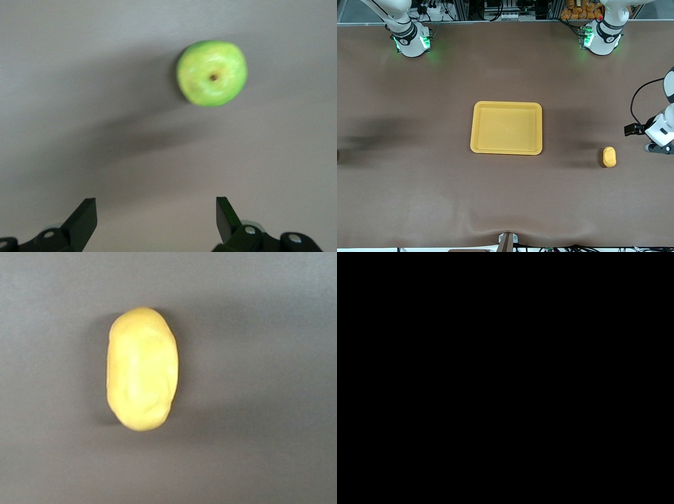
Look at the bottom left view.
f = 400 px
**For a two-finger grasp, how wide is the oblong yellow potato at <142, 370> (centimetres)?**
The oblong yellow potato at <142, 370>: about 4.8 cm.

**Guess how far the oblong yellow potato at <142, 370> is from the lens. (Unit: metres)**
0.261 m, roughly.

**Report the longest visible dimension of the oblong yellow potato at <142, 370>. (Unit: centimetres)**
Around 8.4 cm, longest side.

